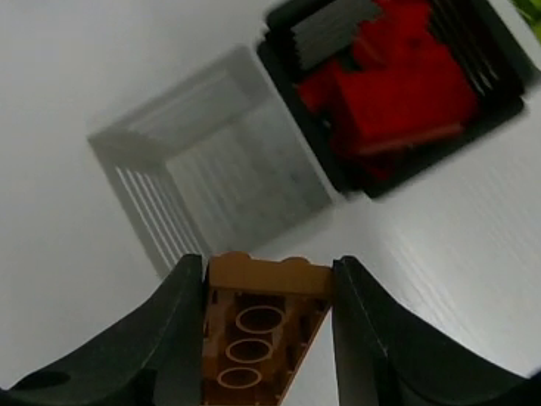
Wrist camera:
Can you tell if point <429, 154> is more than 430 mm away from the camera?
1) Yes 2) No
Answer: 2
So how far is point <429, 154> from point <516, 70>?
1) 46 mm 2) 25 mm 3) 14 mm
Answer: 1
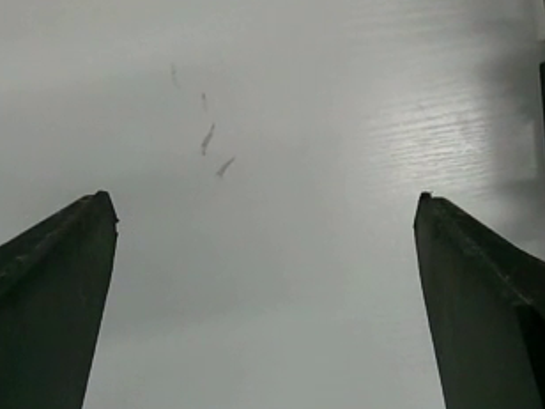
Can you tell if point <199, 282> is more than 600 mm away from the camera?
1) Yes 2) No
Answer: 2
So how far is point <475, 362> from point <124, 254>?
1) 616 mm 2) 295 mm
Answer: 2
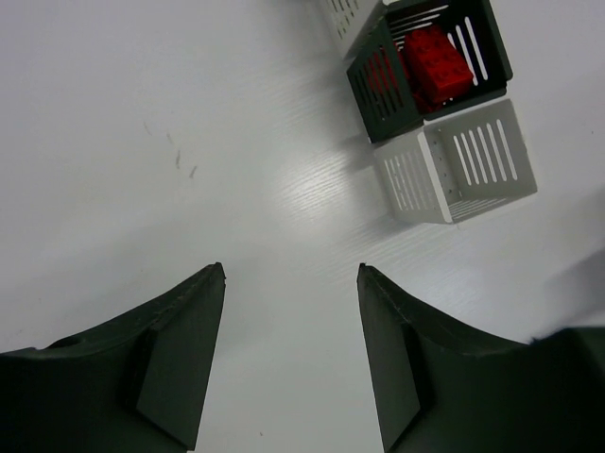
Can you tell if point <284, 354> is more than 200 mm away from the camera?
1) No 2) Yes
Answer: 2
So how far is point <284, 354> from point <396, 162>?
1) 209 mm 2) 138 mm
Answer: 1
